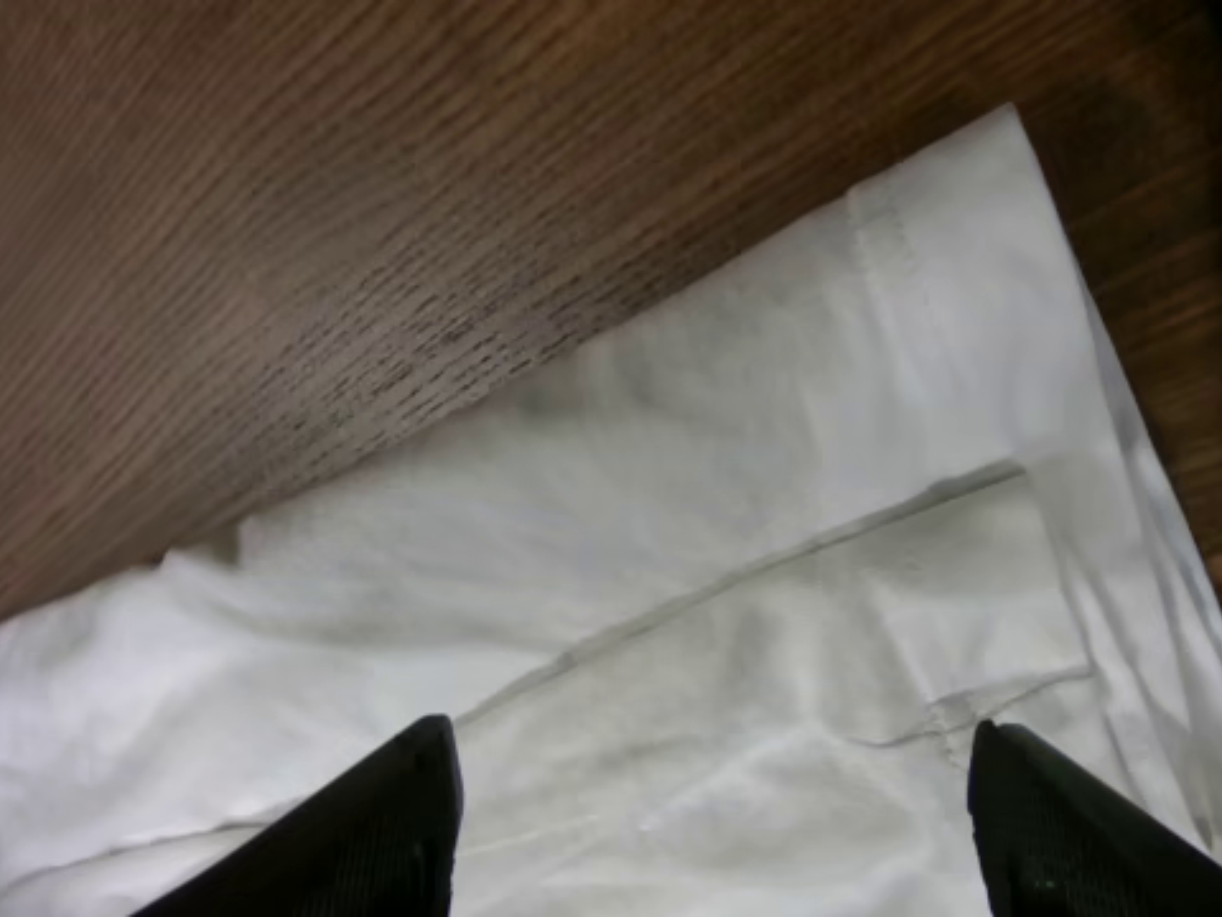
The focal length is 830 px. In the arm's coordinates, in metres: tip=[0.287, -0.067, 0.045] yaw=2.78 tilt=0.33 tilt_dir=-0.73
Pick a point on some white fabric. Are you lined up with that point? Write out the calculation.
White fabric: pixel (795, 538)
Going straight down, the gripper lands at: (821, 580)
Offset right in the image ≈ -0.004 m
Offset up in the image ≈ 0.007 m
Image right, in the arm's axes = (cos(yaw), sin(yaw)) = (cos(2.78), sin(2.78)) = (-0.935, 0.354)
Image up, in the arm's axes = (-sin(yaw), cos(yaw)) = (-0.354, -0.935)
Move = offset right · image right + offset up · image up = -0.004 · (-0.935, 0.354) + 0.007 · (-0.354, -0.935) = (0.001, -0.008) m
Target = tip + move = (0.287, -0.067) + (0.001, -0.008) = (0.288, -0.075) m
Distance to move = √(0.001² + (-0.008)²) = 0.008 m
Lined up (within 0.02 m)? 0.008 < 0.02, so yes
